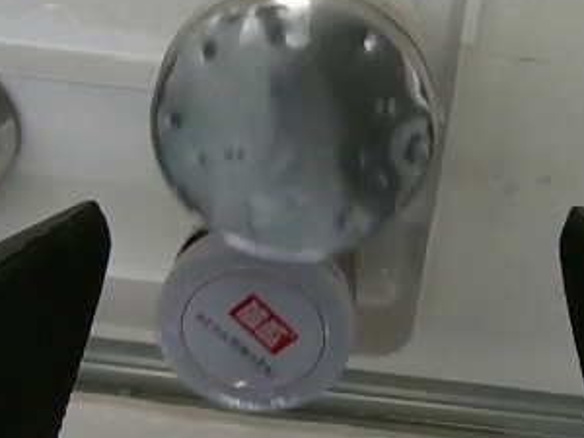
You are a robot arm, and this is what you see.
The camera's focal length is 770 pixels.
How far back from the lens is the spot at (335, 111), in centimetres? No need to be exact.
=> 15
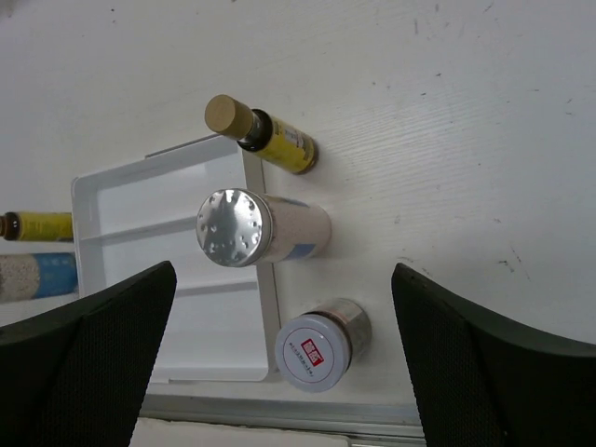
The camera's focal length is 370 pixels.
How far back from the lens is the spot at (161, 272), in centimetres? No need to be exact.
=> 14
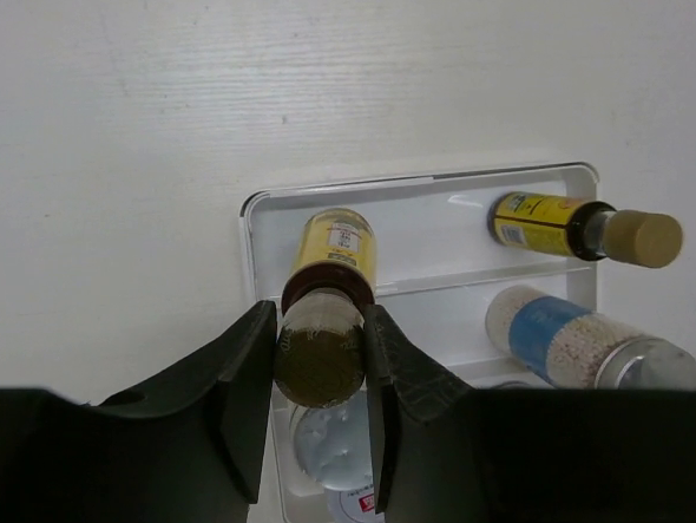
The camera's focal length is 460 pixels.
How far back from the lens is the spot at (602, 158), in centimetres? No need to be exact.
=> 39
